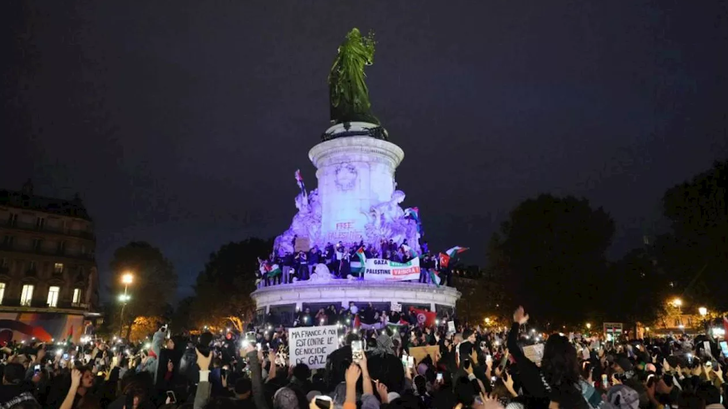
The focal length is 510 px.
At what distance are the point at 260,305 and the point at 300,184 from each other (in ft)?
38.3

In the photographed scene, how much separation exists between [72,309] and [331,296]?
3681 centimetres

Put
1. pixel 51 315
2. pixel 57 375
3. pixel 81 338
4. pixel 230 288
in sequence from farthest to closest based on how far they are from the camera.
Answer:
pixel 230 288
pixel 51 315
pixel 81 338
pixel 57 375

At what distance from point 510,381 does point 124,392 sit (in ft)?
15.8

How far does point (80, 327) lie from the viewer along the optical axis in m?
53.3

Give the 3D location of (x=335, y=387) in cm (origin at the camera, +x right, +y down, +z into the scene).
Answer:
(-40, 259, 723)

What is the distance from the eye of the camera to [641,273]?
52276 millimetres

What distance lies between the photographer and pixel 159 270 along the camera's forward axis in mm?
72939

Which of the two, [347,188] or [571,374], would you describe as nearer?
[571,374]

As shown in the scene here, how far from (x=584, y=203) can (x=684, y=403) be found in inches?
1777

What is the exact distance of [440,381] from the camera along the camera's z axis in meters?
8.04

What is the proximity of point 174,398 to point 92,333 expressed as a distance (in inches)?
2332

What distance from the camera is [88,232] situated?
61.6 meters

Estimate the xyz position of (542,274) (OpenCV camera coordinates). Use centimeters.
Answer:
(1533, 601, 4405)

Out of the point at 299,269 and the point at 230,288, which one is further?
the point at 230,288

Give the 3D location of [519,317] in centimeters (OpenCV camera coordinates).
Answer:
(201, 146, 662)

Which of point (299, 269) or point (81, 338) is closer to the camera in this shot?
point (81, 338)

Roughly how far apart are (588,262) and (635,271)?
9668 mm

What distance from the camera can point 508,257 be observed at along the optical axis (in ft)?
159

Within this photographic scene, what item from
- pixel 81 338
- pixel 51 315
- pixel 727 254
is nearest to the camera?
pixel 81 338

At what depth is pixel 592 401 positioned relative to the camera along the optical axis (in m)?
5.24

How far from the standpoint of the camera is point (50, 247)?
57.4 m

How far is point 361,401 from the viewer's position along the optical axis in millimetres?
5652
